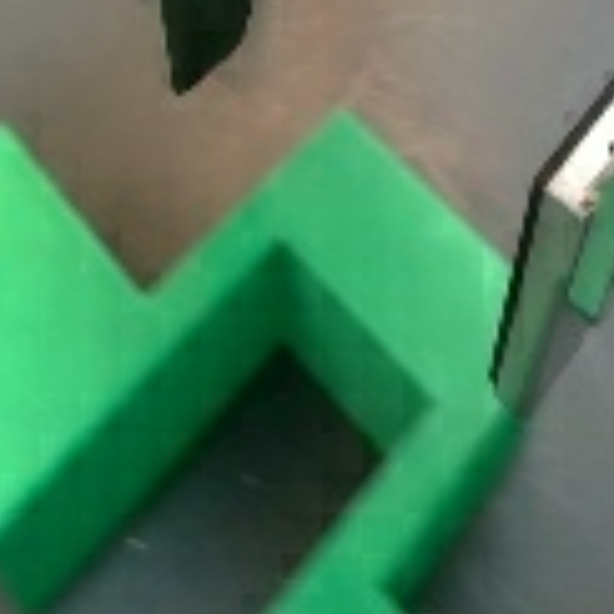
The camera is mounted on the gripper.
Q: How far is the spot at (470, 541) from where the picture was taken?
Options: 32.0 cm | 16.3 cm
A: 16.3 cm
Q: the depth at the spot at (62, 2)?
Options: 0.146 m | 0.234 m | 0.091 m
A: 0.234 m
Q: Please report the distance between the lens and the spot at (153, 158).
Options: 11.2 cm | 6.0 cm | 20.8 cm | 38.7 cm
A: 20.8 cm
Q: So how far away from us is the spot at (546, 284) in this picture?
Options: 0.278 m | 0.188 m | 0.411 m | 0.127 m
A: 0.127 m
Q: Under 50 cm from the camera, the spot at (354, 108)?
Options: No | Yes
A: Yes
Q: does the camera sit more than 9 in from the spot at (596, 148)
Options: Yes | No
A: No
